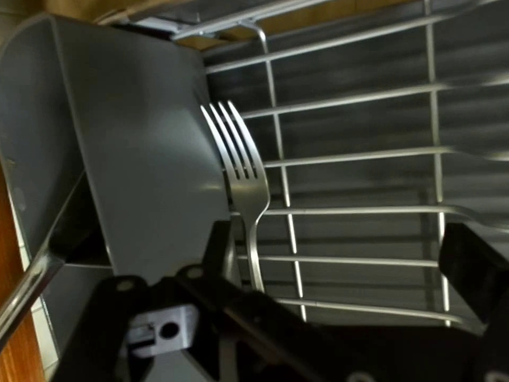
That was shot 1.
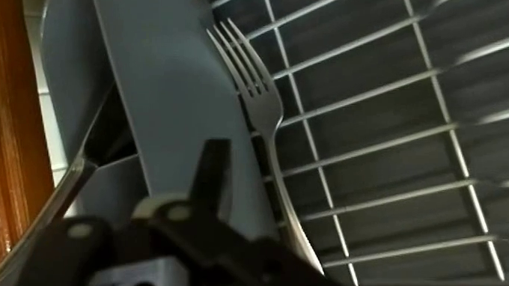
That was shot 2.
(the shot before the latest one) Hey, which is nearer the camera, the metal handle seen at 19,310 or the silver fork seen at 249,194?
Pretty sure it's the metal handle.
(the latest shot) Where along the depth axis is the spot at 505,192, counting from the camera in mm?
It's roughly 304 mm from the lens.
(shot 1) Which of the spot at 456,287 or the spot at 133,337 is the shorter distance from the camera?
The spot at 133,337.
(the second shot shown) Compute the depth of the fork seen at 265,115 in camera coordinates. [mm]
It's about 361 mm away.
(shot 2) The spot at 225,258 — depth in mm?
Estimated at 95 mm.
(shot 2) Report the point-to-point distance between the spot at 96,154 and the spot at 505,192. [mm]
Just about 229 mm.
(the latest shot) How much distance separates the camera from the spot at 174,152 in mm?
The camera is 302 mm from the spot at 174,152.
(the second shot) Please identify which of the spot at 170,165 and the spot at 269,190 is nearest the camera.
The spot at 170,165 is in front.
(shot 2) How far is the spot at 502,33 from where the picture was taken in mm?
Its depth is about 290 mm.
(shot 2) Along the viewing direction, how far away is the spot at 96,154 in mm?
Roughly 313 mm from the viewpoint.
